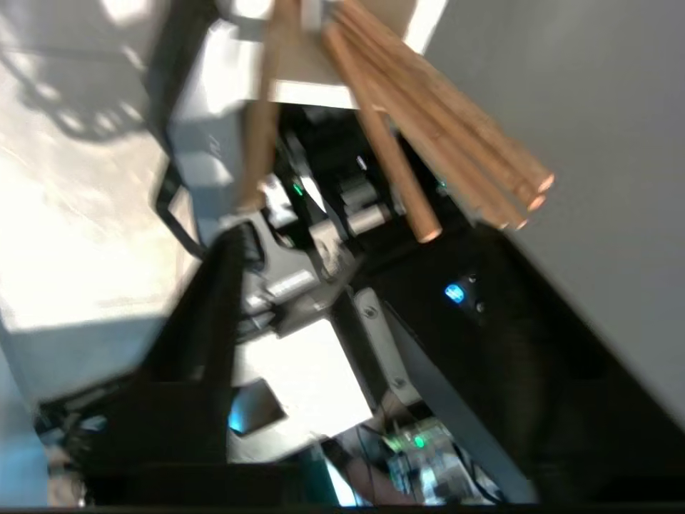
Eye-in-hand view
Looking at this photo, what's the depth of the point at column 95, row 96? I need it in inches. Format: JSON
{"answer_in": 26.6}
Compare the depth of the point at column 280, row 361 and the point at column 12, row 265. Which is farther? Format: JSON
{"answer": "point at column 12, row 265"}
Does the point at column 57, row 84 appear deeper in the image than the point at column 36, row 340? Format: JSON
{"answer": false}
Can you tell how far the point at column 85, row 353 is from the camera? I need it in inches. Format: JSON
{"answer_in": 41.9}
Depth of the point at column 13, row 120 from the viewer? I need it in inches. Format: JSON
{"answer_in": 25.8}
The point at column 36, row 340 is how far from the point at column 57, row 84? I need it in inches. Format: JSON
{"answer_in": 23.6}
need distance the point at column 280, row 361 to the point at column 12, row 265
I need it in inches. Format: JSON
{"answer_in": 27.1}
